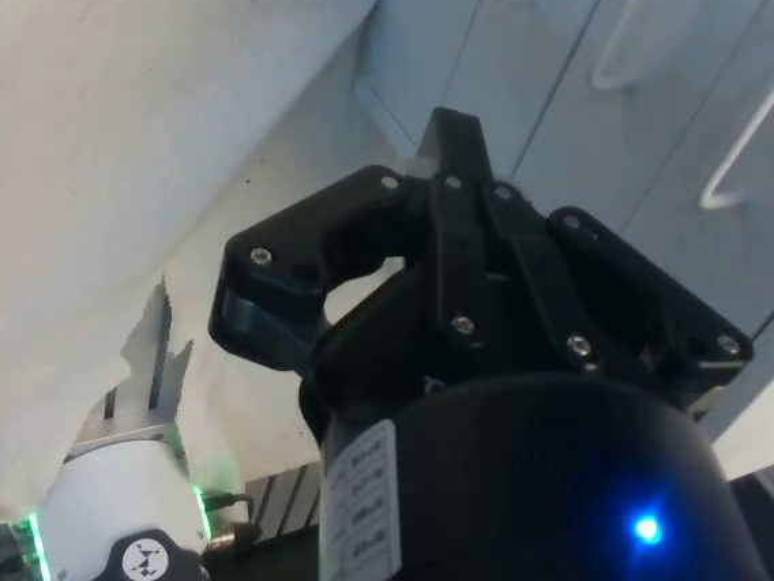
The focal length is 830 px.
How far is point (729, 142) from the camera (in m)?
0.323
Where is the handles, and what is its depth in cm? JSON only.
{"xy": [638, 10], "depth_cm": 33.5}
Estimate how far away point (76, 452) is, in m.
0.727
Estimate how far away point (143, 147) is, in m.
0.542
